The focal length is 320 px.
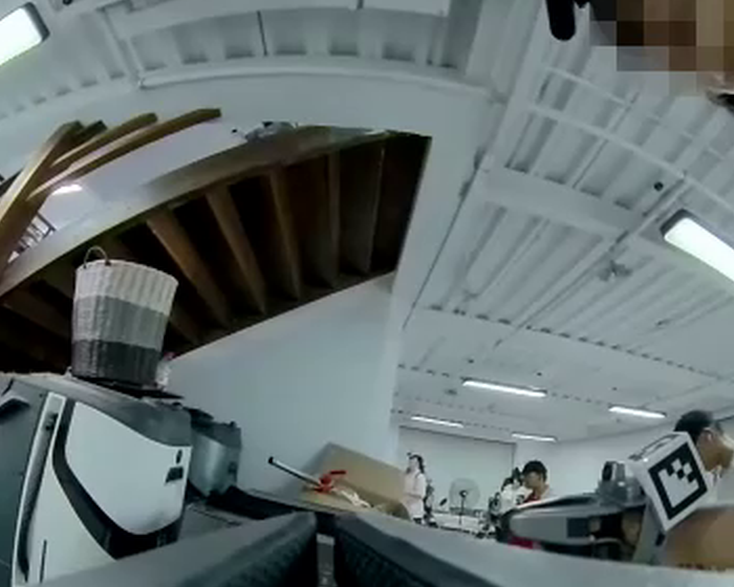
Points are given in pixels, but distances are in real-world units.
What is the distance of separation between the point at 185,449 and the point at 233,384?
114.0cm

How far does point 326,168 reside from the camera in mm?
1463

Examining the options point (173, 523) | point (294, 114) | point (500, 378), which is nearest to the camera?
point (173, 523)

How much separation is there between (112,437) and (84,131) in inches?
64.17

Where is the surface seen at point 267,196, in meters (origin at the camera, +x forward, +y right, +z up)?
(1.446, -0.453, 0.468)

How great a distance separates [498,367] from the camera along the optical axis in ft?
13.711

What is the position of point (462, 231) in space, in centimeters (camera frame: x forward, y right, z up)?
(196.5, 58.4, 38.8)

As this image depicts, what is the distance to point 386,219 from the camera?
2.157 meters

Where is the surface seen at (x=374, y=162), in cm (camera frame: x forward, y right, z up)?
(158.6, 4.4, 65.7)

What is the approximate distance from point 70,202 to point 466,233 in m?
2.352

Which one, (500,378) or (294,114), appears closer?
(294,114)

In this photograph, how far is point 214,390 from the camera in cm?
198.2

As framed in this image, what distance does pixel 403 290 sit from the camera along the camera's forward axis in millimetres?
2577

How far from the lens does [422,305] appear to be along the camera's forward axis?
3.164m

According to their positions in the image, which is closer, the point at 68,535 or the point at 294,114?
the point at 68,535

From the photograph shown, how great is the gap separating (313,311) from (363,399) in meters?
0.766

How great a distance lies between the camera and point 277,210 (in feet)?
5.009

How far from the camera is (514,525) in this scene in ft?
0.777

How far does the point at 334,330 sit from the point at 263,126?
1451 mm

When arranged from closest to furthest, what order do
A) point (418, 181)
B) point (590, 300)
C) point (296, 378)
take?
point (418, 181) → point (296, 378) → point (590, 300)

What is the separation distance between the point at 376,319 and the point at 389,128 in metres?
1.428

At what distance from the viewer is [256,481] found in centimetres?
173.7

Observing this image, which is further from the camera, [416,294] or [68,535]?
[416,294]
